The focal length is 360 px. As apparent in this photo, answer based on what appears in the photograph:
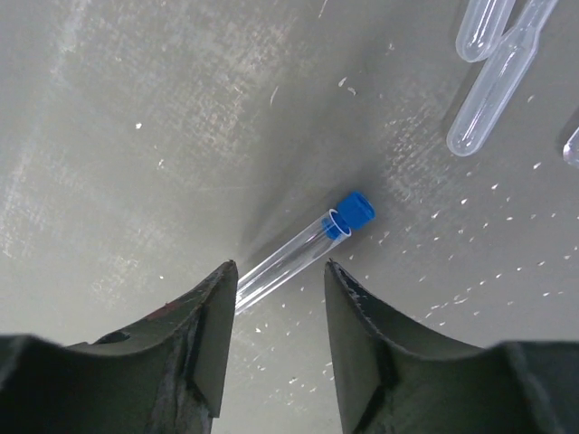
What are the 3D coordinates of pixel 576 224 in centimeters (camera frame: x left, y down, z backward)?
(-11.3, 0.2, -13.8)

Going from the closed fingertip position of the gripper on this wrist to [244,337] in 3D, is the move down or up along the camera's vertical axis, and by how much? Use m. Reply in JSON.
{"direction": "down", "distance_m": 0.041}

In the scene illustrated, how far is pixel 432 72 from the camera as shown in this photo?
11.7 centimetres

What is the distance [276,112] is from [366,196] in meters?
0.05

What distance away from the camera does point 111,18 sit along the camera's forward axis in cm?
11.9

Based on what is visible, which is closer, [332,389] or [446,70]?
[446,70]

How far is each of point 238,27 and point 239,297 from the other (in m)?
0.12

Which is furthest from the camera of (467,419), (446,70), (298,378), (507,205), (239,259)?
(298,378)

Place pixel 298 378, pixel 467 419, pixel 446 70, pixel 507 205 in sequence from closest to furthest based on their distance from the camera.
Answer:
pixel 467 419 → pixel 446 70 → pixel 507 205 → pixel 298 378

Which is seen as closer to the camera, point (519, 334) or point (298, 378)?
point (519, 334)

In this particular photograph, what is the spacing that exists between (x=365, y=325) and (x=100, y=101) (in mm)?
124

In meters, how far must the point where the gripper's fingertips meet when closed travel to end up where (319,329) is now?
0.05

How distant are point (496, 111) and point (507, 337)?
0.363ft

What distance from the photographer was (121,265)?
17.0 centimetres

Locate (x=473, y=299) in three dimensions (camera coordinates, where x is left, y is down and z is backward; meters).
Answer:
(-0.084, 0.036, -0.160)

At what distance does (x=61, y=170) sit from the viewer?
0.15m

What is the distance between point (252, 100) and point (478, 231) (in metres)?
0.10

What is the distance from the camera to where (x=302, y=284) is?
0.541ft

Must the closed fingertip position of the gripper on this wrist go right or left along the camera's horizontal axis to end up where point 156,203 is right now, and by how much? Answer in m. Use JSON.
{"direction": "left", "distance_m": 0.053}

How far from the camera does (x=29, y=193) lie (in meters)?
0.15

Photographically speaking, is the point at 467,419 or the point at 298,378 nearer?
the point at 467,419

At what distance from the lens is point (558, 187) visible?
131mm

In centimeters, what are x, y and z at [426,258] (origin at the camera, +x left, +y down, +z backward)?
(-5.9, 1.6, -15.2)

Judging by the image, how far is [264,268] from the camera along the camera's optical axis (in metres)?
0.16

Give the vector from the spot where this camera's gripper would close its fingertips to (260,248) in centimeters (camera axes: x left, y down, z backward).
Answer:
(0.9, -0.8, -0.8)

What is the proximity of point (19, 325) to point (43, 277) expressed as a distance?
0.149ft

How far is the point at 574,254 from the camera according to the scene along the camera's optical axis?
0.473 feet
